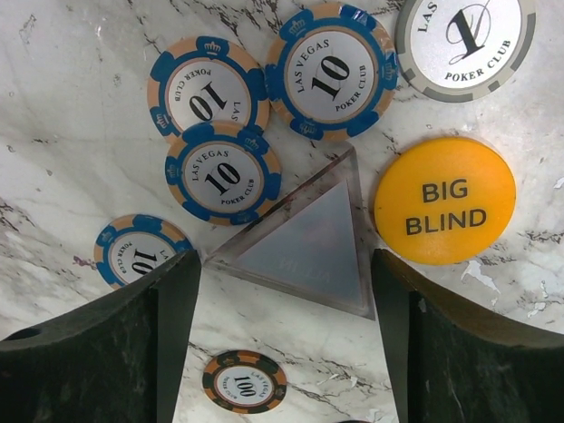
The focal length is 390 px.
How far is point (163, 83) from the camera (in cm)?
12.6
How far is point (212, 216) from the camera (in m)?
0.15
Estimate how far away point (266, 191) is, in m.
0.14
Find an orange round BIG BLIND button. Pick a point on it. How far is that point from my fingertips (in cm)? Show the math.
Where the fingertips would meet: pixel (287, 257), depth ≈ 14.9 cm
Orange round BIG BLIND button: pixel (444, 200), depth ≈ 13.7 cm
Ahead = object depth − fingertip depth = 13.7 − 14.9 = -1.2 cm
Right of the fingertips ≈ 5.5 cm
Down from the fingertips ≈ -2.1 cm
Distance = √(ahead² + right² + down²) = √((-1.2)² + 5.5² + (-2.1)²) = 6.0 cm
